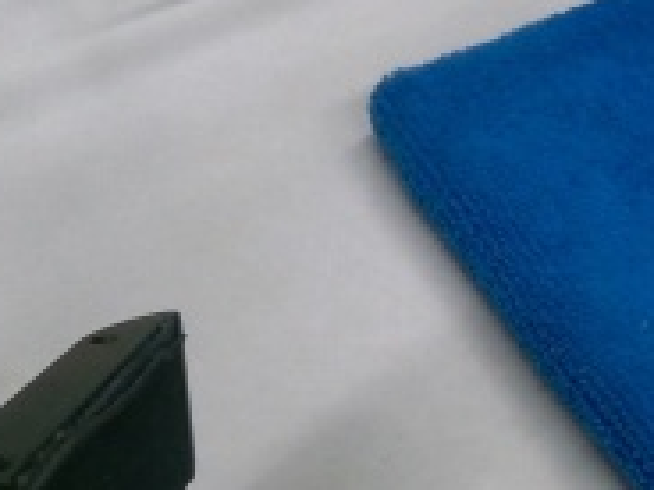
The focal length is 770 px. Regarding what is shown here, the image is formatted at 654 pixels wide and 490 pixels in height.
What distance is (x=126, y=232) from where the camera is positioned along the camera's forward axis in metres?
0.167

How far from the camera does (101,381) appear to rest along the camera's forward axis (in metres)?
0.079

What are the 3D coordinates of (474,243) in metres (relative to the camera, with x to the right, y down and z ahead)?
(0.033, 0.000, 0.168)

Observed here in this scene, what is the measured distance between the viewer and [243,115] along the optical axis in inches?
7.43

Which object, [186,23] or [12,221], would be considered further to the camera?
[186,23]

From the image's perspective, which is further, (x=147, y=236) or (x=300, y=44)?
(x=300, y=44)

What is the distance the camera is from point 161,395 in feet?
0.290

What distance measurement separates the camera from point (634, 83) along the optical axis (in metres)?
0.192

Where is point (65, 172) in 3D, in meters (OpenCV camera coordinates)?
(-0.055, -0.015, 0.175)

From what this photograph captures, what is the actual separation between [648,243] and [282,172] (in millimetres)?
84

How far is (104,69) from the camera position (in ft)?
0.634

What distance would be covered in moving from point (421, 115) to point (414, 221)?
27 mm

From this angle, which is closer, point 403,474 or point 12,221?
point 403,474

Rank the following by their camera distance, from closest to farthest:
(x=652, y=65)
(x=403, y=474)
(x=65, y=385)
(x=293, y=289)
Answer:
(x=65, y=385) < (x=403, y=474) < (x=293, y=289) < (x=652, y=65)

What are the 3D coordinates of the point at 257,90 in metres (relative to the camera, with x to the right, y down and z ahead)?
(-0.016, -0.037, 0.193)

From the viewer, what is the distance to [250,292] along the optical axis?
0.529 ft

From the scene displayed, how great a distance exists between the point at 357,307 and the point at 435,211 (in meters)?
0.030

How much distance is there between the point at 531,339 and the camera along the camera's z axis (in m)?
0.156

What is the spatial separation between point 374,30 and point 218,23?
0.040 meters

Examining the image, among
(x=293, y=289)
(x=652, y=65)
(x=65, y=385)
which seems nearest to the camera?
(x=65, y=385)

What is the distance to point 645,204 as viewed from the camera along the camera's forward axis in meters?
0.172

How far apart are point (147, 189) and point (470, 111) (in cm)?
7.6
